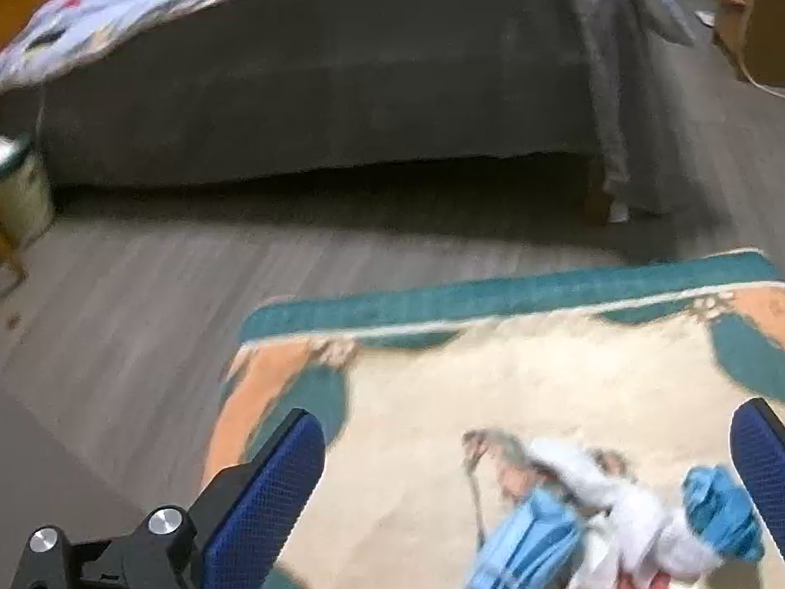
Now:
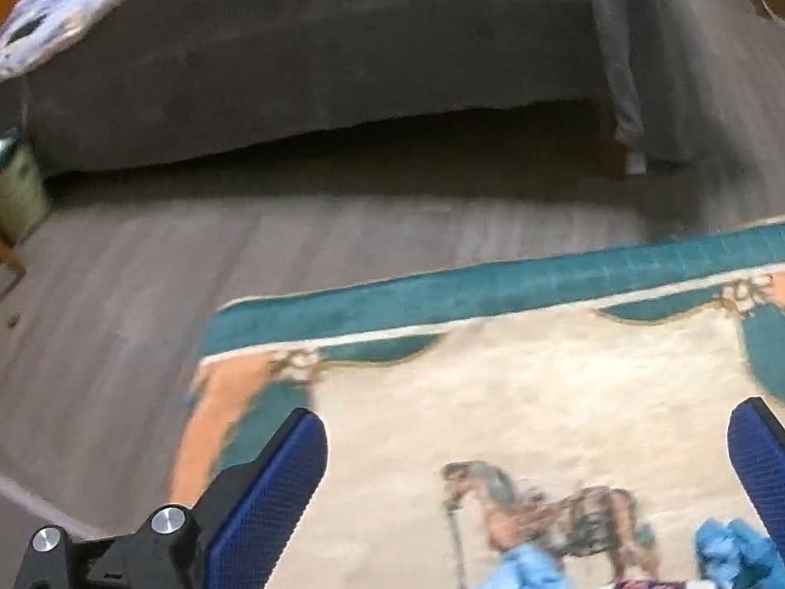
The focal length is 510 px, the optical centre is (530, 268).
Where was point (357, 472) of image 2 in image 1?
[386, 438]
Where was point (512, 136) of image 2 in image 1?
[507, 185]
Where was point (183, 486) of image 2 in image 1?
[221, 454]
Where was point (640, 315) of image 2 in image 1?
[626, 319]
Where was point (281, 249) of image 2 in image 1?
[291, 273]
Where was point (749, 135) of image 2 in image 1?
[723, 190]
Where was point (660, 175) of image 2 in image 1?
[641, 224]
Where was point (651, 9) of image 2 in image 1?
[639, 73]
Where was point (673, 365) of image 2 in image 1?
[653, 358]
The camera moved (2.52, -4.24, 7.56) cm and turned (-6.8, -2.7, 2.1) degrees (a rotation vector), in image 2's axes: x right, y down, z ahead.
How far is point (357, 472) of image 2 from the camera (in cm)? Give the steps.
In image 1: (386, 438)
Lens distortion: too large to triangulate
Estimated depth ~ 28.8 cm
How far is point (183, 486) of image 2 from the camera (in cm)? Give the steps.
In image 1: (221, 454)
Lens distortion: too large to triangulate
Estimated depth ~ 27.4 cm
